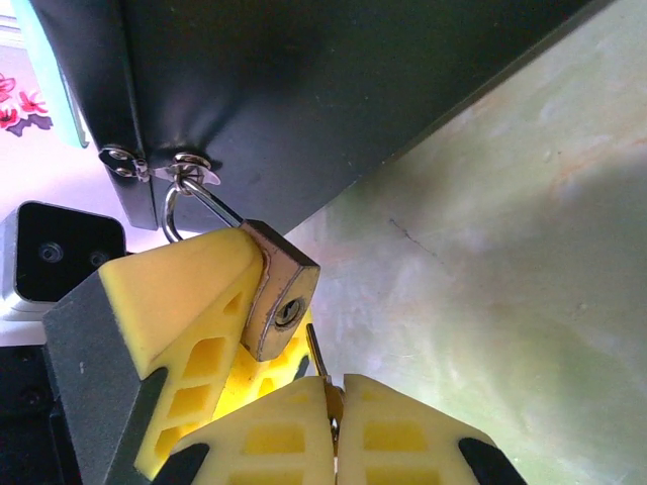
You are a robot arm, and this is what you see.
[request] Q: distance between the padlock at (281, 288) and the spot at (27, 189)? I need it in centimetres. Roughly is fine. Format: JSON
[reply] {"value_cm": 75}
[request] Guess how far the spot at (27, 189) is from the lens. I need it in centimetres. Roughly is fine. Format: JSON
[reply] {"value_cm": 65}
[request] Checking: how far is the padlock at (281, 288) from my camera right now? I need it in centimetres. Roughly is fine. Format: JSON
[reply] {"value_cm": 10}
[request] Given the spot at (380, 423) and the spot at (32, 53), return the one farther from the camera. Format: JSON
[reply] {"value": "spot at (32, 53)"}
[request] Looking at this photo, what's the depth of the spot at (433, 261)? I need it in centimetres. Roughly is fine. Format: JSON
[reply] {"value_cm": 13}
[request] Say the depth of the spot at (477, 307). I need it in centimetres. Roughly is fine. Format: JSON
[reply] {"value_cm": 11}
